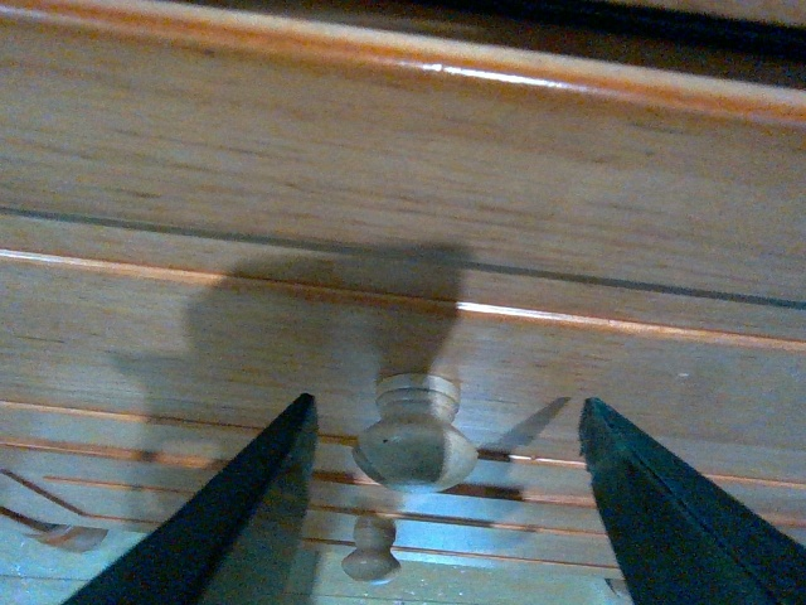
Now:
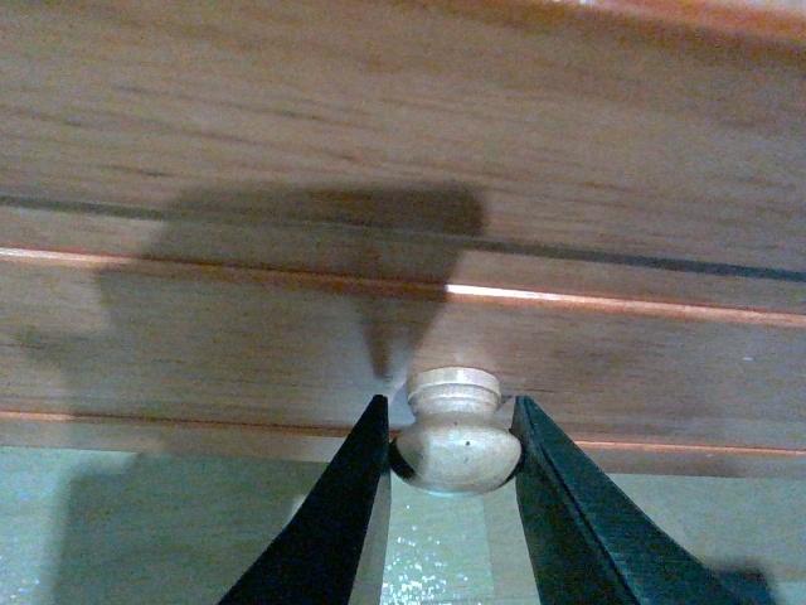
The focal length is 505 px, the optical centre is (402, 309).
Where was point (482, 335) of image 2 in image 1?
moved
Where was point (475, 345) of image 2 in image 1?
moved
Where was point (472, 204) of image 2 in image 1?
moved
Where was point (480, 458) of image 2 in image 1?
moved
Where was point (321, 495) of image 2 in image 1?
on the gripper
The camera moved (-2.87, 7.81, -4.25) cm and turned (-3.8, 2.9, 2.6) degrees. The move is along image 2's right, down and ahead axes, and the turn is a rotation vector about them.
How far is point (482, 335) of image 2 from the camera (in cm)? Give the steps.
Match in image 1: it moved, so can't triangulate
Estimated depth ≈ 7.8 cm
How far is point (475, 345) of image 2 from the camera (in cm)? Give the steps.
Match in image 1: it moved, so can't triangulate
Estimated depth ≈ 8.1 cm
